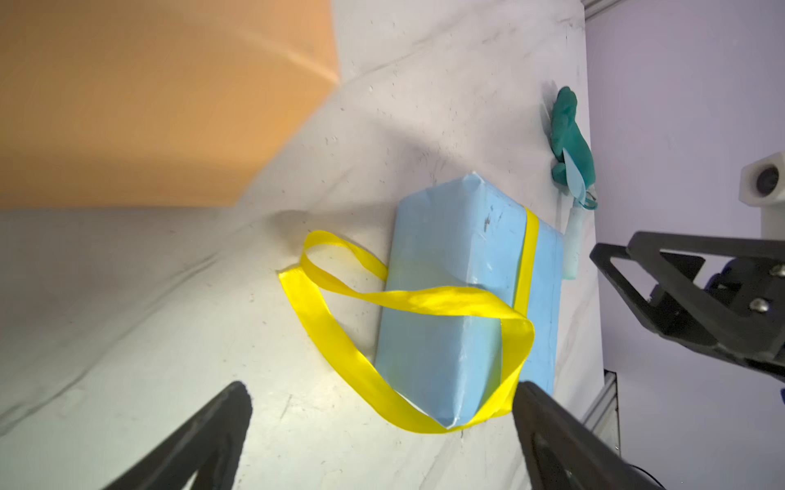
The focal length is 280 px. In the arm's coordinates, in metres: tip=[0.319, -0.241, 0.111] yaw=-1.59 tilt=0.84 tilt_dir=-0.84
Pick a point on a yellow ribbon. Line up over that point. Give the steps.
Yellow ribbon: at (448, 301)
Going straight down, the gripper lands at: (287, 338)
Error right in the picture ≈ 0.059 m
Error up in the picture ≈ 0.023 m
Picture right, in the arm's axes = (cos(yaw), sin(yaw)) = (cos(-1.59), sin(-1.59)) = (-0.019, -1.000)
Picture up, in the arm's axes = (-sin(yaw), cos(yaw)) = (1.000, -0.019)
Move = error right × picture right + error up × picture up = 0.059 × (-0.019, -1.000) + 0.023 × (1.000, -0.019) = (0.022, -0.059) m
Goal = tip + move = (0.319, -0.241) + (0.022, -0.059) = (0.341, -0.300) m
Length of the move = √(0.022² + (-0.059)²) = 0.063 m
Lined up before moving (within 0.02 m)? 0.063 ≥ 0.02, so no
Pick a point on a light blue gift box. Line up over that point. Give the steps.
Light blue gift box: at (459, 233)
Going straight down, the gripper lands at: (287, 338)
Error right in the picture ≈ 0.072 m
Error up in the picture ≈ 0.059 m
Picture right, in the arm's axes = (cos(yaw), sin(yaw)) = (cos(-1.59), sin(-1.59)) = (-0.019, -1.000)
Picture up, in the arm's axes = (-sin(yaw), cos(yaw)) = (1.000, -0.019)
Move = error right × picture right + error up × picture up = 0.072 × (-0.019, -1.000) + 0.059 × (1.000, -0.019) = (0.058, -0.073) m
Goal = tip + move = (0.319, -0.241) + (0.058, -0.073) = (0.377, -0.314) m
Length of the move = √(0.058² + (-0.073)²) = 0.093 m
Lined up before moving (within 0.02 m)? 0.093 ≥ 0.02, so no
